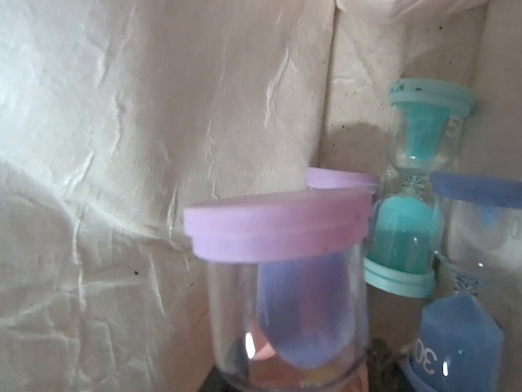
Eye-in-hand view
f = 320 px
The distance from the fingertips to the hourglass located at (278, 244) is 0.053 m.
